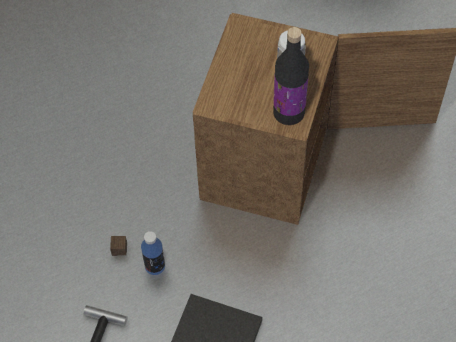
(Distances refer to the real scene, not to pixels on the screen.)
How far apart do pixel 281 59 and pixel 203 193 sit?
623 mm

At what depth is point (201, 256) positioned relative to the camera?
2691 millimetres

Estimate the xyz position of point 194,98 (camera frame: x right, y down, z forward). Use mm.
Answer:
(-99, -211, 2954)

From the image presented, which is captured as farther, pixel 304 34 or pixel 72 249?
pixel 72 249

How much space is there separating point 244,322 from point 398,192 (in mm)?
581

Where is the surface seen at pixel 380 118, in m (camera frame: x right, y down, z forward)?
(0.432, -0.148, 2.857)

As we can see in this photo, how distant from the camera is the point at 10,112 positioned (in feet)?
9.639

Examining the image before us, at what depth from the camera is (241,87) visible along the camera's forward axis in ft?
8.065

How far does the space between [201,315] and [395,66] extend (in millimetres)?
822

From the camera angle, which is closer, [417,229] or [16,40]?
[417,229]

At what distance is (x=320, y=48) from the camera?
2.516 metres

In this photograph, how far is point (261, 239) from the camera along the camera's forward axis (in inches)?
106.84

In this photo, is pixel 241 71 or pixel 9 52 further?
pixel 9 52

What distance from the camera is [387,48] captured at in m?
2.579

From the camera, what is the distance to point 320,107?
8.767 feet

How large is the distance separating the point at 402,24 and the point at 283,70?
968 millimetres

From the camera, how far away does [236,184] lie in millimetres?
2645
